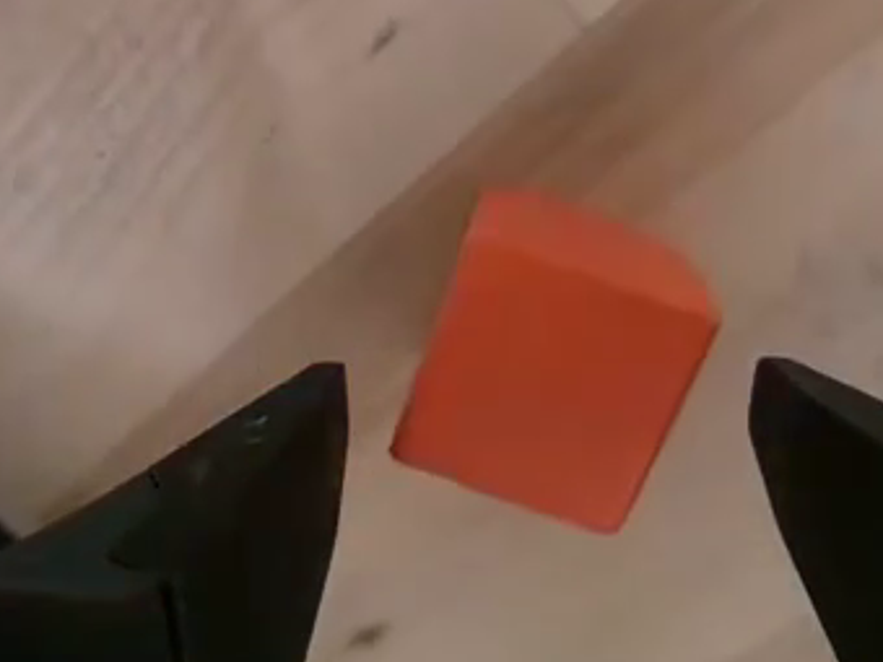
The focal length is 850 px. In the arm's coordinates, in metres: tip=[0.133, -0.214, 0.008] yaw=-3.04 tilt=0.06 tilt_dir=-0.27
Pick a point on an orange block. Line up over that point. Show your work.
Orange block: pixel (554, 354)
Spot straight below the gripper: (541, 404)
Gap right in the image ≈ 0.000 m
Gap up in the image ≈ 0.014 m
Image right, in the arm's axes = (cos(yaw), sin(yaw)) = (cos(-3.04), sin(-3.04)) = (-0.995, -0.101)
Image up, in the arm's axes = (-sin(yaw), cos(yaw)) = (0.101, -0.995)
Move = gap right × image right + gap up × image up = 0.000 × (-0.995, -0.101) + 0.014 × (0.101, -0.995) = (0.001, -0.014) m
New position = tip + move = (0.133, -0.214) + (0.001, -0.014) = (0.134, -0.228) m
Length of the move = √(0.001² + (-0.014)²) = 0.014 m
Lined up before moving (within 0.02 m)? 0.014 < 0.02, so yes
